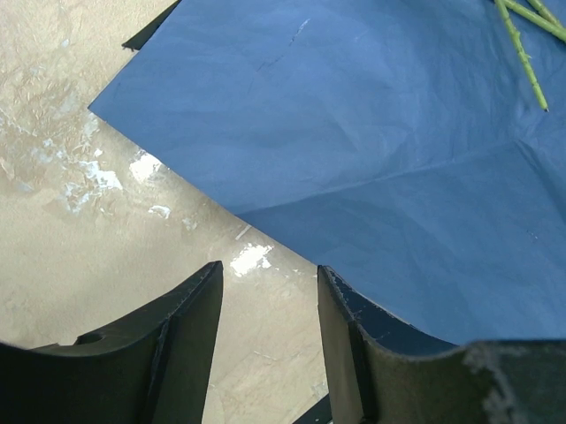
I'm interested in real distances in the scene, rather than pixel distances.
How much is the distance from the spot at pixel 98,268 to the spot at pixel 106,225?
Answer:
3.3 centimeters.
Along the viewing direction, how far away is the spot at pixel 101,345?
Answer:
6.5 centimeters.
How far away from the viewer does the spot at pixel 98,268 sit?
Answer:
24.9 centimeters.
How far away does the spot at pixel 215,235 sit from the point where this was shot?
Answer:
25.8 centimeters.
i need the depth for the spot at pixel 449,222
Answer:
24.8 centimeters.
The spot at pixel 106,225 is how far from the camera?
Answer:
24.4 centimeters.
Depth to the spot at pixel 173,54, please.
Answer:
21.4 centimeters.
